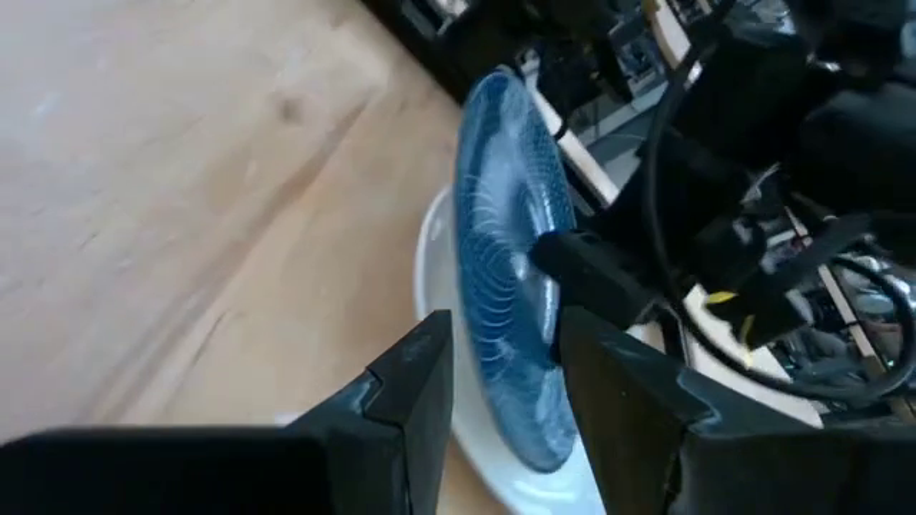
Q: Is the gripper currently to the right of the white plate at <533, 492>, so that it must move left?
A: no
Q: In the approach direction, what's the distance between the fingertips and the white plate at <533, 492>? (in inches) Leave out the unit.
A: 4.0
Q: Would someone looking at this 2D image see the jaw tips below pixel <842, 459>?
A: no
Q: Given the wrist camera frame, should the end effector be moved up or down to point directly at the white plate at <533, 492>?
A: down
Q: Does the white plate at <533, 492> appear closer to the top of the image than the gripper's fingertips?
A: no
